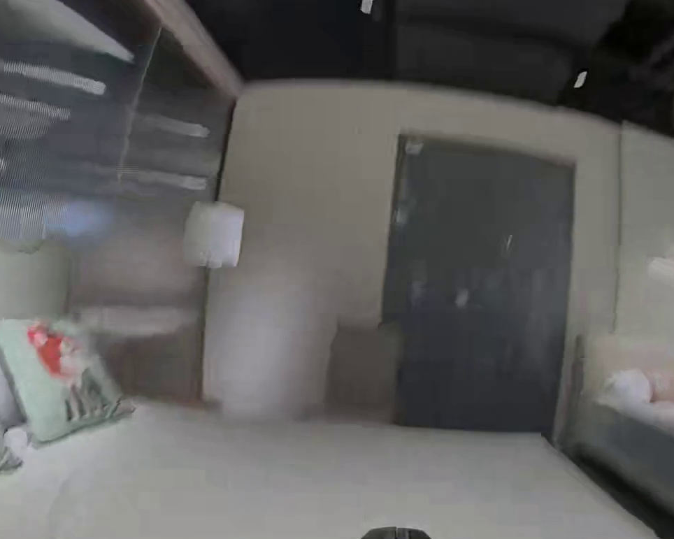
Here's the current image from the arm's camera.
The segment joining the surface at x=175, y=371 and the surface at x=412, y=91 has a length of 9.1 feet.
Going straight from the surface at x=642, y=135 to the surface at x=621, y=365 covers 6.9 feet.
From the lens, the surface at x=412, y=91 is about 10.2 feet away.
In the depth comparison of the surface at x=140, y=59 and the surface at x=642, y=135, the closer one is the surface at x=140, y=59.
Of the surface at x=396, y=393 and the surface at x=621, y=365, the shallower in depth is the surface at x=396, y=393.
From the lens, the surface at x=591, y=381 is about 7.8 feet away.
